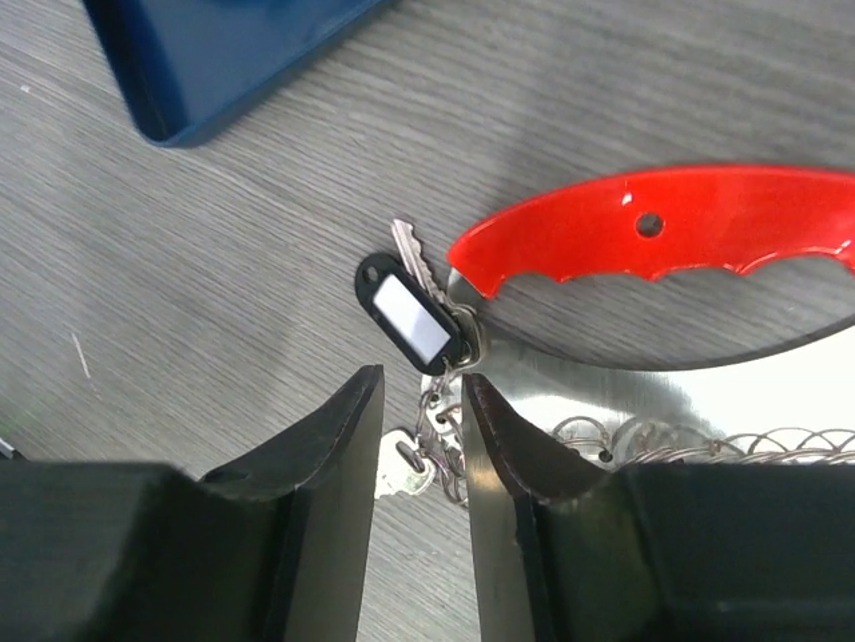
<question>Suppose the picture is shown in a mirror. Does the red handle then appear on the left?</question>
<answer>yes</answer>
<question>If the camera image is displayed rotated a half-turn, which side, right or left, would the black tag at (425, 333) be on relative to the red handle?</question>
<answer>right</answer>
